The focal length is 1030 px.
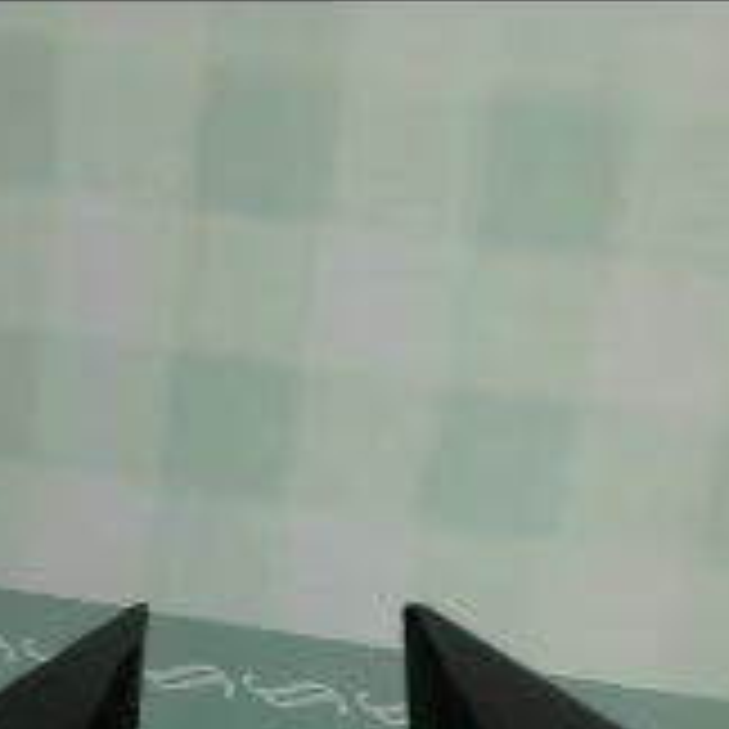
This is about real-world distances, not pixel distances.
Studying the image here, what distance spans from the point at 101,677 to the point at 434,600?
0.172m

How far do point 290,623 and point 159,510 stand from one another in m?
0.053

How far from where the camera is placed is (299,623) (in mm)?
312

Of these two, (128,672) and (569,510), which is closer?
(128,672)

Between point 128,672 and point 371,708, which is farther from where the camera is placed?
point 371,708

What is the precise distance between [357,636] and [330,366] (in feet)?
0.274

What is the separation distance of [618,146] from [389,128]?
0.062 m

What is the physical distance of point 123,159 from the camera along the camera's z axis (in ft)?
0.968

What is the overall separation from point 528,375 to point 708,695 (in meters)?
0.111

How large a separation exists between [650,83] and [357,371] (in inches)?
4.33

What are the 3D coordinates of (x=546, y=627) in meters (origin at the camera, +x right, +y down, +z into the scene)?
(0.055, 0.079, 0.311)

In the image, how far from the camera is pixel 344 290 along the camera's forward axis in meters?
0.299

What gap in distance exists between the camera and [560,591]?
0.310 metres

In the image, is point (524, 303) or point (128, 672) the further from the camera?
point (524, 303)

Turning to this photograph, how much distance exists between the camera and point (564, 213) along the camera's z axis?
296mm

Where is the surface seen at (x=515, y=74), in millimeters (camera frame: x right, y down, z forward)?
(40, -79, 292)

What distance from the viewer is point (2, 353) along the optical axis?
30.3 cm

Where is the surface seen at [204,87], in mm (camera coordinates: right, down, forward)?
(-45, -78, 293)

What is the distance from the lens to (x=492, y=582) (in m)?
0.310

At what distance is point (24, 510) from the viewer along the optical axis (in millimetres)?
309

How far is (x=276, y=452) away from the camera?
1.005 feet
